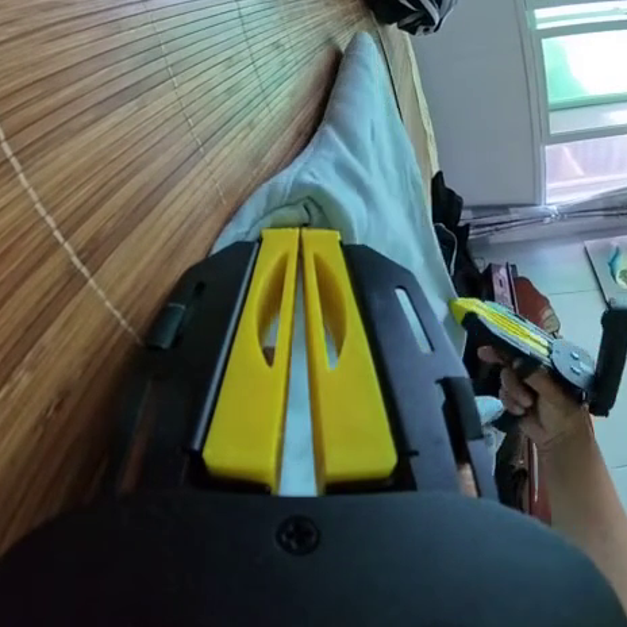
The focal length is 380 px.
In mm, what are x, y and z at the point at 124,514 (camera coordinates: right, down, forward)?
(-29, 33, 52)

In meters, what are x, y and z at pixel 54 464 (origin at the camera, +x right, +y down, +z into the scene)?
(-0.063, 0.040, 0.078)

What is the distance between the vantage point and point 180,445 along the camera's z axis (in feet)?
0.220

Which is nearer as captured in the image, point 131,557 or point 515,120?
point 131,557

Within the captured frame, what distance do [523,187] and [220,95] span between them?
250.0 centimetres

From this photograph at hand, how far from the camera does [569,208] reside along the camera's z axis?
2.064 metres

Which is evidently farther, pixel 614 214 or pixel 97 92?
pixel 614 214

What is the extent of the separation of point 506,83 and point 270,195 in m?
2.197

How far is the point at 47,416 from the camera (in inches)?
3.04

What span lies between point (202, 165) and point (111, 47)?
5.6 centimetres

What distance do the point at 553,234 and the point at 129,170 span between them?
8.939 feet

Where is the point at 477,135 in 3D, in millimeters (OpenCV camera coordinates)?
(981, -1001, 1933)

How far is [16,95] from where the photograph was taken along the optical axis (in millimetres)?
60

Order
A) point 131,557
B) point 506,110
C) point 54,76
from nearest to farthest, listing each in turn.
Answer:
point 131,557 < point 54,76 < point 506,110

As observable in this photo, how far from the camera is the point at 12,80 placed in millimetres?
58

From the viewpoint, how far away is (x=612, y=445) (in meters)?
1.393

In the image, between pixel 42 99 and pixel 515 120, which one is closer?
pixel 42 99

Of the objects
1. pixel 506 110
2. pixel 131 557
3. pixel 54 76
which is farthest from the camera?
pixel 506 110

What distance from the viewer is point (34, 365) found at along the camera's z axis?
7.4 centimetres

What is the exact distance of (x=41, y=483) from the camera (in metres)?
0.074

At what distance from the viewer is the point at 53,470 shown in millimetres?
78

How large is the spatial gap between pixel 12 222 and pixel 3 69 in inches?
1.42
